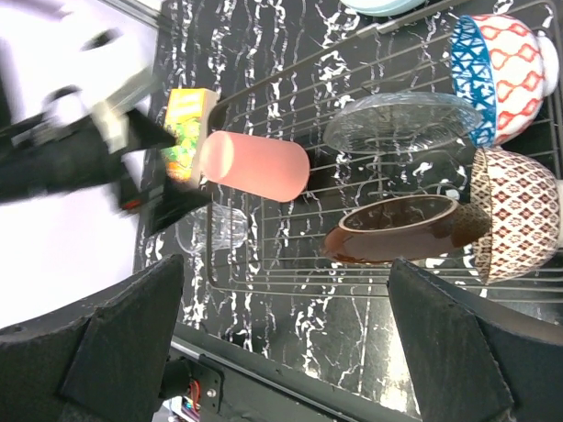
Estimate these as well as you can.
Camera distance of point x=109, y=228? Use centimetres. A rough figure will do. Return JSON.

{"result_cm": 85}

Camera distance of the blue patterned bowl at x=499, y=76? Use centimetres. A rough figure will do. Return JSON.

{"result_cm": 26}

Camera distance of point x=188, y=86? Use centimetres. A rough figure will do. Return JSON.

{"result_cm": 75}

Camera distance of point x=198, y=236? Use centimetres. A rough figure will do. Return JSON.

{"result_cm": 68}

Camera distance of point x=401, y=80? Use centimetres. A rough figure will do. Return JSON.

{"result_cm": 45}

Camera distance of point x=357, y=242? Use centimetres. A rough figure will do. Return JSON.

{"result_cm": 31}

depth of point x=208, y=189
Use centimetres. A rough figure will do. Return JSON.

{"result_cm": 67}

